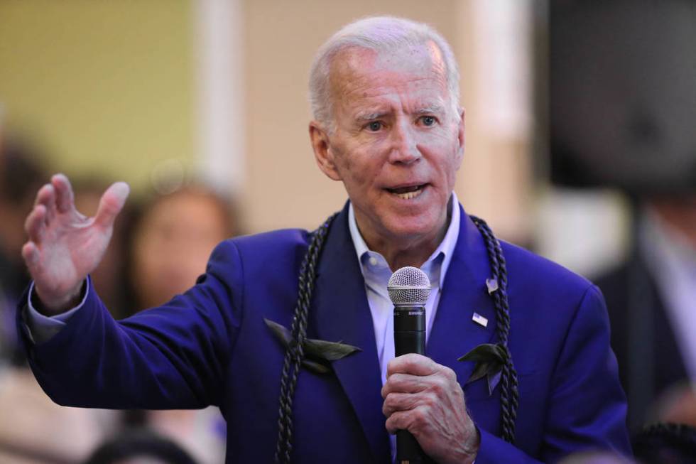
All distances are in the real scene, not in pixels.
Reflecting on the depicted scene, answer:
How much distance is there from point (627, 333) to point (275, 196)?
11451mm

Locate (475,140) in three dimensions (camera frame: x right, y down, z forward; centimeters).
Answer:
(119, -85, 2269)

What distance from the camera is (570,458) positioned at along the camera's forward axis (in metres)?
5.83

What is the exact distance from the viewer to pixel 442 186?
6215 millimetres

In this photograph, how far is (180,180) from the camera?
42.5 feet

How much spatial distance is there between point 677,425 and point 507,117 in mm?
16478

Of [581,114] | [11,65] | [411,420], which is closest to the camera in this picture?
[411,420]

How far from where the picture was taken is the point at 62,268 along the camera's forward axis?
5328 mm

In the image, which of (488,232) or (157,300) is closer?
(488,232)

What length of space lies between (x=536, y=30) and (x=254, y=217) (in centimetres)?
1070

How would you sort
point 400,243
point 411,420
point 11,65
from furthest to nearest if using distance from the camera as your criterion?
point 11,65, point 400,243, point 411,420

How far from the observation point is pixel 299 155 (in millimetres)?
22000

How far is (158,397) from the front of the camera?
19.7 ft

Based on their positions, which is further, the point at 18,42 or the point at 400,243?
the point at 18,42

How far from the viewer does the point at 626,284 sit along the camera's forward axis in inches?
438

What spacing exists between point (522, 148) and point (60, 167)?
17.2 ft

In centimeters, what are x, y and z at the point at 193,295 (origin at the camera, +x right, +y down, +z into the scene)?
(-40, 17, 637)

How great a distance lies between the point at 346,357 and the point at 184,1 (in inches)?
614

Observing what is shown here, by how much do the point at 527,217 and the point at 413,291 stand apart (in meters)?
14.5

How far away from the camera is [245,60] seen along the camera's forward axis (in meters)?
21.8

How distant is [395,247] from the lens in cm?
648

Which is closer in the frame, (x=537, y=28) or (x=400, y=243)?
(x=400, y=243)

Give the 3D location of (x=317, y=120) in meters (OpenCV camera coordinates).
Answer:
(-0.08, -0.30, 6.66)
